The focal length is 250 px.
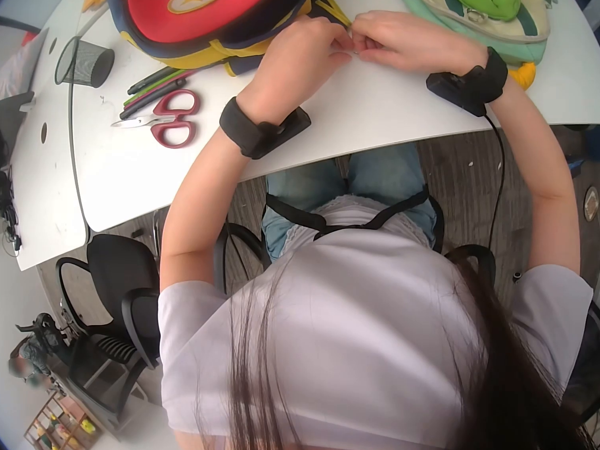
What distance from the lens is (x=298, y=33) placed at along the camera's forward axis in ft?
0.518

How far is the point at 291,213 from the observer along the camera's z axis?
1.335 ft

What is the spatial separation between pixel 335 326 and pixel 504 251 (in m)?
1.182

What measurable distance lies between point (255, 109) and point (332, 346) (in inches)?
7.09

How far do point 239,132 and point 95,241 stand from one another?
102.2 centimetres

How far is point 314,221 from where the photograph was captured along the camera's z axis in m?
0.350

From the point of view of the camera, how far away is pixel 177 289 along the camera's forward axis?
8.63 inches

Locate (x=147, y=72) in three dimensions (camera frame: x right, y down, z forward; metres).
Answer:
(-0.245, -0.239, 0.274)

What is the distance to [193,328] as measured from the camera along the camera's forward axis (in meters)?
0.200

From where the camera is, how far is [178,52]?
0.174 metres

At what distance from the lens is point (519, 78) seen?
157 mm

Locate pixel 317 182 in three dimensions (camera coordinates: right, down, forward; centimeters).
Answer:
(3.5, -8.3, 47.1)

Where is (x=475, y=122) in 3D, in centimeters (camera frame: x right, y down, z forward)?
(21.3, -12.4, 22.0)

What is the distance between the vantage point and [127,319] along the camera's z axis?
0.544 m

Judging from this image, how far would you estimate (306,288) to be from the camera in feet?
0.629
